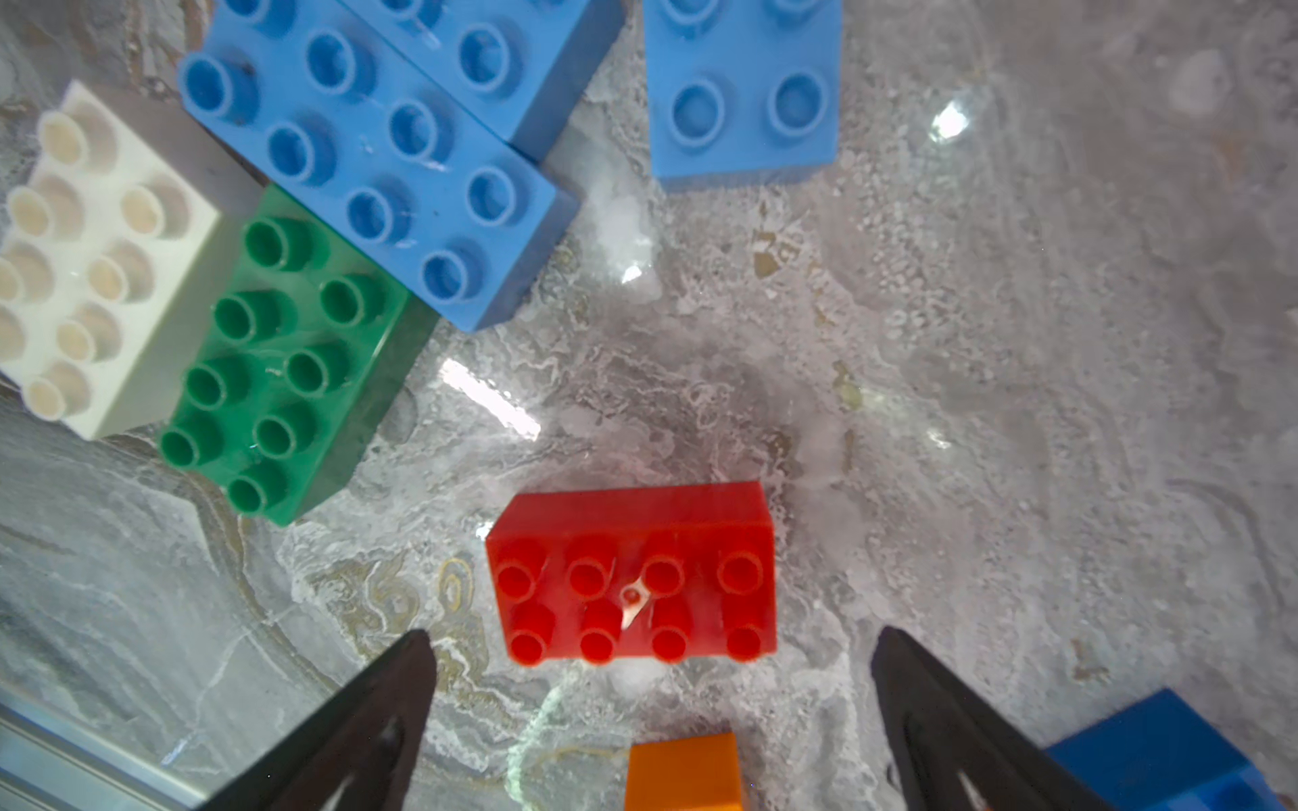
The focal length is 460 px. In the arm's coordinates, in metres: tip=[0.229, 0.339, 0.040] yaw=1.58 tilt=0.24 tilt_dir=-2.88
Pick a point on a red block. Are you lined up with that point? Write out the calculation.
Red block: at (656, 561)
Spot straight below the gripper: (654, 637)
Offset right in the picture ≈ 0.000 m
Offset up in the picture ≈ 0.017 m
Picture right, in the arm's axes = (cos(yaw), sin(yaw)) = (cos(1.58), sin(1.58)) = (-0.009, 1.000)
Picture up, in the arm's axes = (-sin(yaw), cos(yaw)) = (-1.000, -0.009)
Move = offset right × picture right + offset up × picture up = 0.000 × (-0.009, 1.000) + 0.017 × (-1.000, -0.009) = (-0.017, 0.000) m
Target = tip + move = (0.229, 0.339) + (-0.017, 0.000) = (0.212, 0.339) m
Distance to move = √((-0.017)² + 0.000²) = 0.017 m
Lined up (within 0.02 m)? 0.017 < 0.02, so yes
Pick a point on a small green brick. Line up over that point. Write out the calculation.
Small green brick: at (318, 336)
Spot straight below the gripper: (654, 637)
Offset right in the picture ≈ -0.069 m
Offset up in the picture ≈ 0.061 m
Picture right, in the arm's axes = (cos(yaw), sin(yaw)) = (cos(1.58), sin(1.58)) = (-0.009, 1.000)
Picture up, in the arm's axes = (-sin(yaw), cos(yaw)) = (-1.000, -0.009)
Move = offset right × picture right + offset up × picture up = -0.069 × (-0.009, 1.000) + 0.061 × (-1.000, -0.009) = (-0.060, -0.070) m
Target = tip + move = (0.229, 0.339) + (-0.060, -0.070) = (0.169, 0.269) m
Distance to move = √((-0.060)² + (-0.070)²) = 0.092 m
Lined up already (within 0.02 m)? 0.092 ≥ 0.02, so no
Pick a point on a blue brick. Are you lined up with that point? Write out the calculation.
Blue brick: at (295, 82)
Spot straight below the gripper: (654, 637)
Offset right in the picture ≈ -0.064 m
Offset up in the picture ≈ 0.103 m
Picture right, in the arm's axes = (cos(yaw), sin(yaw)) = (cos(1.58), sin(1.58)) = (-0.009, 1.000)
Picture up, in the arm's axes = (-sin(yaw), cos(yaw)) = (-1.000, -0.009)
Move = offset right × picture right + offset up × picture up = -0.064 × (-0.009, 1.000) + 0.103 × (-1.000, -0.009) = (-0.102, -0.065) m
Target = tip + move = (0.229, 0.339) + (-0.102, -0.065) = (0.127, 0.274) m
Distance to move = √((-0.102)² + (-0.065)²) = 0.121 m
Lined up (within 0.02 m)? 0.121 ≥ 0.02, so no
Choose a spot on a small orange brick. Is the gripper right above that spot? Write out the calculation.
Small orange brick: at (682, 775)
Spot straight below the gripper: (654, 637)
Offset right in the picture ≈ 0.008 m
Offset up in the picture ≈ -0.053 m
Picture right, in the arm's axes = (cos(yaw), sin(yaw)) = (cos(1.58), sin(1.58)) = (-0.009, 1.000)
Picture up, in the arm's axes = (-sin(yaw), cos(yaw)) = (-1.000, -0.009)
Move = offset right × picture right + offset up × picture up = 0.008 × (-0.009, 1.000) + (-0.053) × (-1.000, -0.009) = (0.053, 0.008) m
Target = tip + move = (0.229, 0.339) + (0.053, 0.008) = (0.282, 0.347) m
Distance to move = √(0.053² + 0.008²) = 0.054 m
Lined up (within 0.02 m)? 0.054 ≥ 0.02, so no
